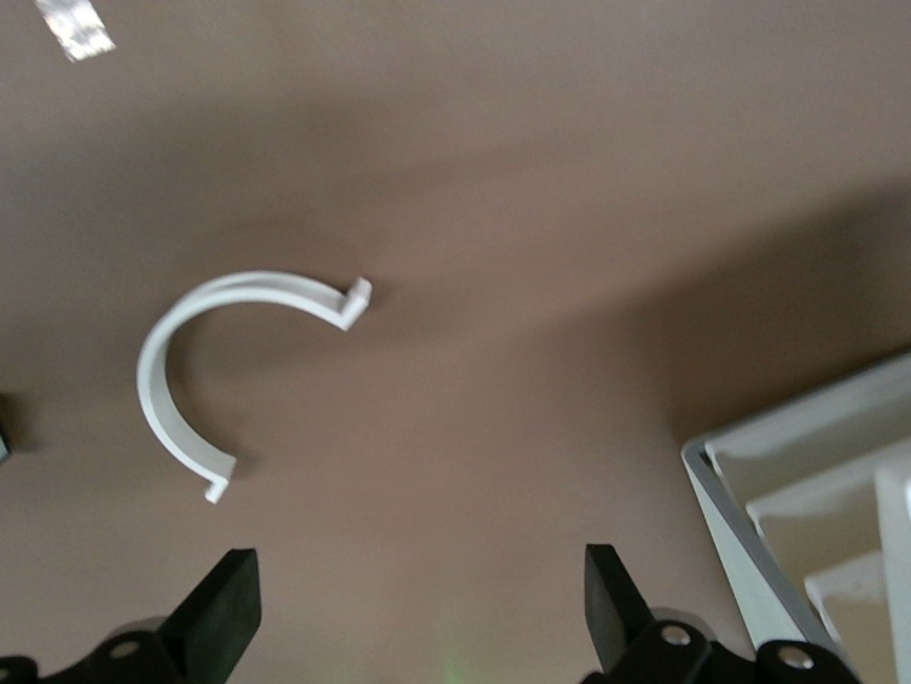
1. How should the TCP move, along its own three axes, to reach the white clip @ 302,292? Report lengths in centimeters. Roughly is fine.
8cm left; 8cm up; 17cm forward.
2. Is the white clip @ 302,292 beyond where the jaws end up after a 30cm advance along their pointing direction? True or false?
False.
